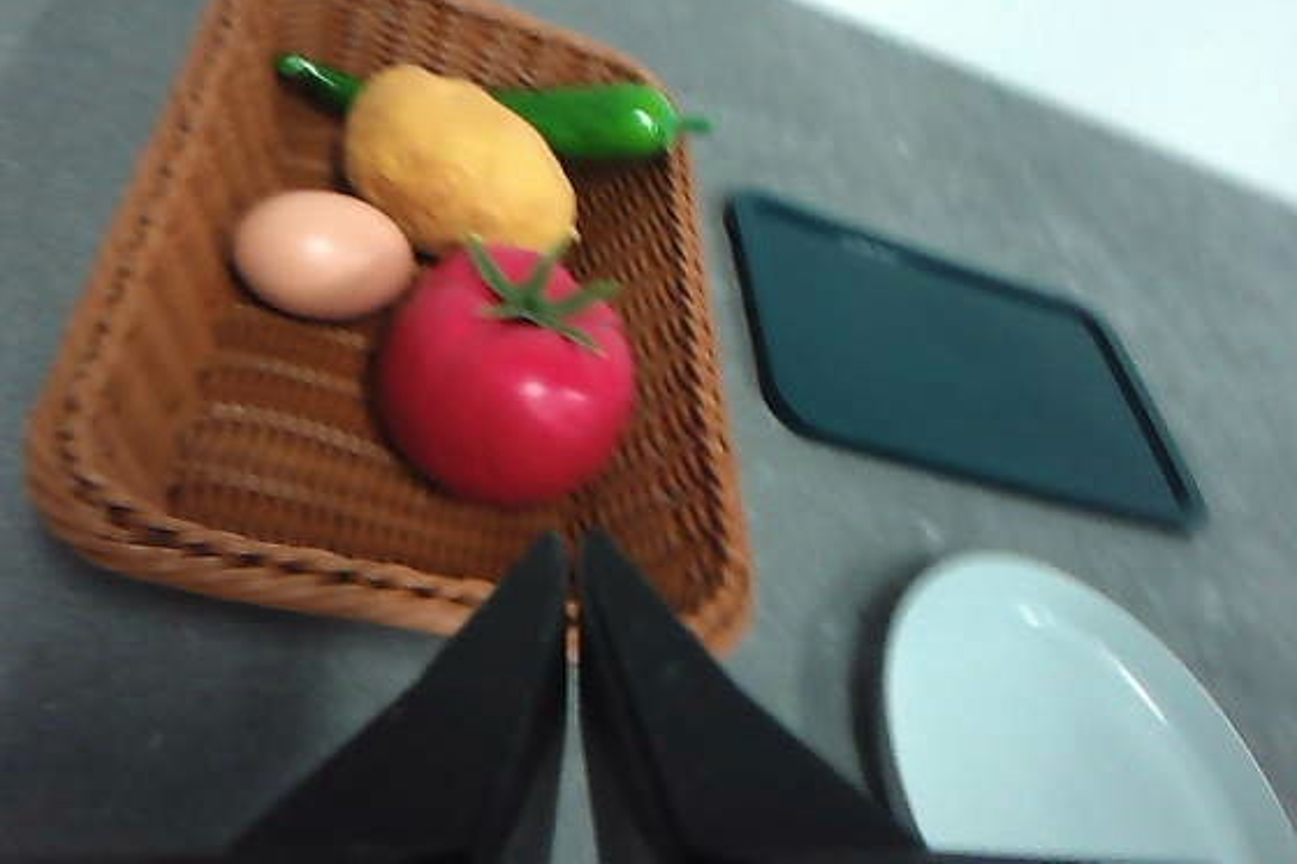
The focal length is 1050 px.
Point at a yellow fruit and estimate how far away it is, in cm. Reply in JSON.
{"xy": [459, 163], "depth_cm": 37.4}
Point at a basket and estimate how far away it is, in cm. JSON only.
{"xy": [137, 450], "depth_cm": 28.7}
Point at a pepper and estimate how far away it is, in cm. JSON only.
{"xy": [591, 114], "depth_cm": 43.3}
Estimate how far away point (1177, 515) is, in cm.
53.7
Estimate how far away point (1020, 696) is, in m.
0.408
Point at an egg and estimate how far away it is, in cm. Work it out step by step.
Pixel: (323, 251)
Opposite edges: (230, 255), (413, 255)
Span in pixels = 413 - 230 = 183 px
True span: about 6.0 cm
Depth = focal length * true span / span in pixels = 1050 * 6.0 / 183 = 34.4 cm
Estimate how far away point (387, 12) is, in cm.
45.0
